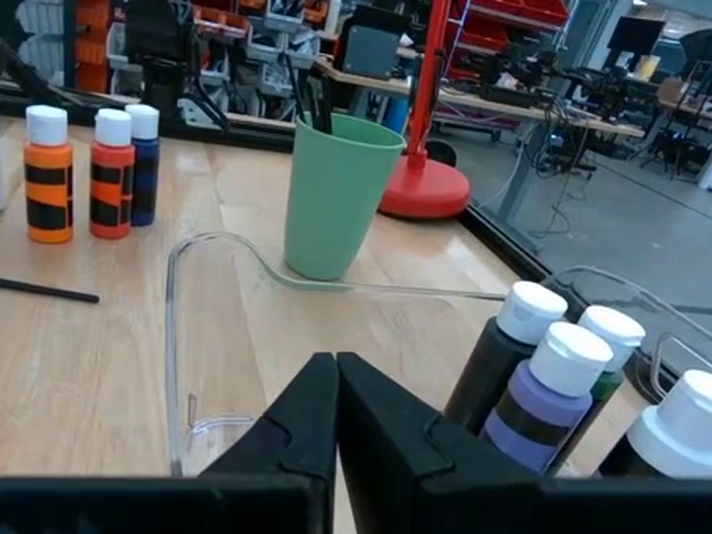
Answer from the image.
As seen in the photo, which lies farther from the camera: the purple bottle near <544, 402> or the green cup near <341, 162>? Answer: The green cup, by depth.
